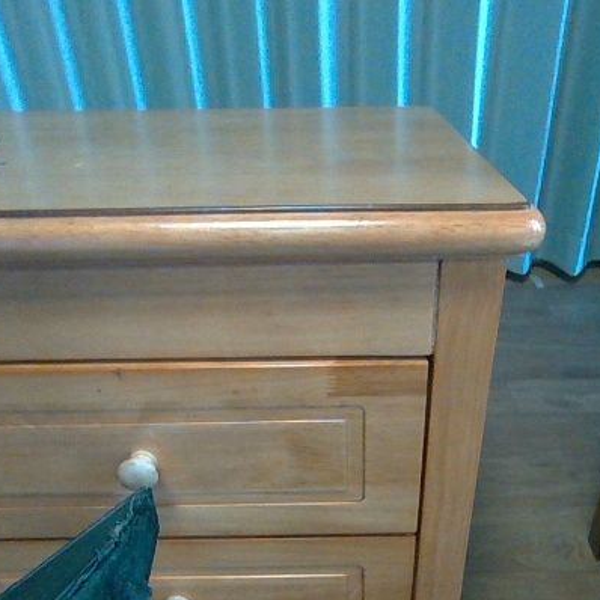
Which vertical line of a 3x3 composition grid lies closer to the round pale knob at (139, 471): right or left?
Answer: left
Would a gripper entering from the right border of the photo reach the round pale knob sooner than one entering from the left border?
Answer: no
